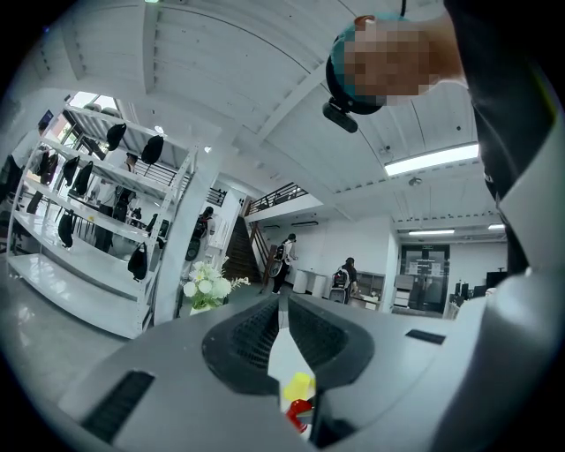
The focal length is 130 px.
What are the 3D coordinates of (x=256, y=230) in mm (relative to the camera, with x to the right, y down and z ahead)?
(-972, 73, 5206)

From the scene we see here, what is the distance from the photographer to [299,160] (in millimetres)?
2184

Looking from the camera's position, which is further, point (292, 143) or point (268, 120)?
point (292, 143)

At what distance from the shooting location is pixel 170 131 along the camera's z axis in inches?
79.18

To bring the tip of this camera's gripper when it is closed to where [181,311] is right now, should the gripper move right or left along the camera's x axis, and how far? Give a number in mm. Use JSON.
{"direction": "left", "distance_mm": 961}

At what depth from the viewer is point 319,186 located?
261.9 centimetres

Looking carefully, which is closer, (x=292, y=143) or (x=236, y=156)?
(x=292, y=143)

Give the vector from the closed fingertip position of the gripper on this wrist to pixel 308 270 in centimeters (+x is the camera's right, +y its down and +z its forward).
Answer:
(83.2, 122.1, 382.3)

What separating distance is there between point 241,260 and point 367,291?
3.597m

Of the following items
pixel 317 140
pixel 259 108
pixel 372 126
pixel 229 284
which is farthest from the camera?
pixel 317 140

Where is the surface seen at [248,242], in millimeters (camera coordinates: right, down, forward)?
(-1163, 478, 4675)

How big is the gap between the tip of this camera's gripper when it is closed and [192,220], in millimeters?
1585

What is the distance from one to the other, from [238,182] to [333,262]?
462.8 cm

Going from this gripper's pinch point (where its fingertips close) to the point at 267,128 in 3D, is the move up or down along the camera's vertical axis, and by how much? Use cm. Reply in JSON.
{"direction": "up", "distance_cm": 144.0}

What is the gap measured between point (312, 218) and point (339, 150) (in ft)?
8.864

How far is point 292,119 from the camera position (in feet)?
4.781

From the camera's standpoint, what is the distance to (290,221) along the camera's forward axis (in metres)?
4.924

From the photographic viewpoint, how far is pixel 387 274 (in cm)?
258.7

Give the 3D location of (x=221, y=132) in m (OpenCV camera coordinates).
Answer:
(-0.827, -1.333, 1.518)

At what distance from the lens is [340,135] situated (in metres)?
1.497

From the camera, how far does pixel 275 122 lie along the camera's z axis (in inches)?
55.99

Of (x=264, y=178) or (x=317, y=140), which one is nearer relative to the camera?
(x=317, y=140)

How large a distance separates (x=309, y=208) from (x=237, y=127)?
2466mm

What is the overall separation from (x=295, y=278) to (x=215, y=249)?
8.030ft

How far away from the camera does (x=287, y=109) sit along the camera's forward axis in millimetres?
1223

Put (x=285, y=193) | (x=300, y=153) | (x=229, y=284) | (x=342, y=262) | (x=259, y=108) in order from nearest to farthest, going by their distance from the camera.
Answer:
(x=229, y=284) → (x=259, y=108) → (x=300, y=153) → (x=342, y=262) → (x=285, y=193)

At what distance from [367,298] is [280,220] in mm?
3706
